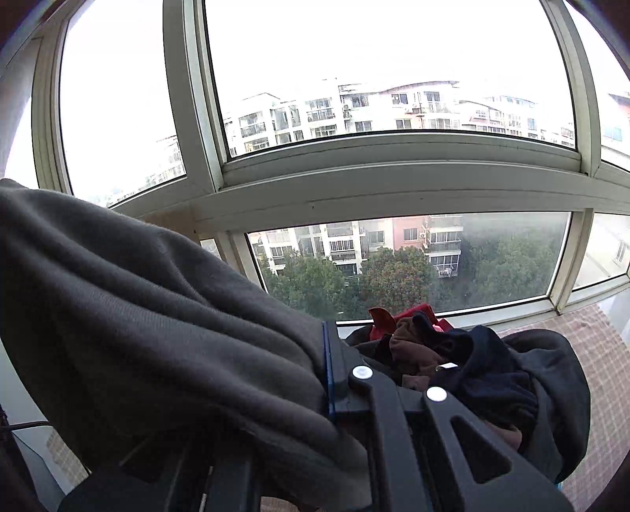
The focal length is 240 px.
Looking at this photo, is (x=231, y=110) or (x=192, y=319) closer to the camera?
(x=192, y=319)

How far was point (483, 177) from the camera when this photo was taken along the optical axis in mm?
310

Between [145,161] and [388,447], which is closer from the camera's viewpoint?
[388,447]

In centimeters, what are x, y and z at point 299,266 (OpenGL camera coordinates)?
(-3.6, -0.7, -53.8)

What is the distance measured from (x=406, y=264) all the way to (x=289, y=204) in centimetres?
27.8

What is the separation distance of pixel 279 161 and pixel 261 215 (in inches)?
3.94

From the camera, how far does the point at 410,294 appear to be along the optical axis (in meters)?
0.54

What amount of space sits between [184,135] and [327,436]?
48.4cm

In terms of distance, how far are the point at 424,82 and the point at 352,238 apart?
34.4 centimetres

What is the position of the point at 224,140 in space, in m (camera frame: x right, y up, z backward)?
(-0.177, 0.237, -0.404)

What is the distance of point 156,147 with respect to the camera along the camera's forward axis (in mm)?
399

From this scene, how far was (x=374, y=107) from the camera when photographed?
1.150 feet

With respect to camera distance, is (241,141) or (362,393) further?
(241,141)

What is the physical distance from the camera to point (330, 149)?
378 mm

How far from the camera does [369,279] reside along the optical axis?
1.743 ft

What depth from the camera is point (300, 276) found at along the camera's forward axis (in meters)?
0.55

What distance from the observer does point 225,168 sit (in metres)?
0.41

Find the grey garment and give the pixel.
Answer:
(150, 315)
